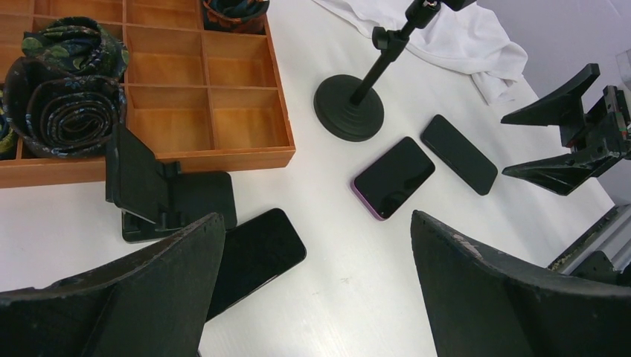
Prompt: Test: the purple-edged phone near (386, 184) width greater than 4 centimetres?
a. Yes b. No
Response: a. Yes

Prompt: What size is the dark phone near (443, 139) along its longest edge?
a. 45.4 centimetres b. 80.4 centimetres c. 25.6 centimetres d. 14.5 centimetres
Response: d. 14.5 centimetres

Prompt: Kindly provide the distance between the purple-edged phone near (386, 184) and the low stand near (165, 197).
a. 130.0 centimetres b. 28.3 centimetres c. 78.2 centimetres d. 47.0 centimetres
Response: b. 28.3 centimetres

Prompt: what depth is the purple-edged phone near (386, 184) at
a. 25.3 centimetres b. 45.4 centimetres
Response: b. 45.4 centimetres

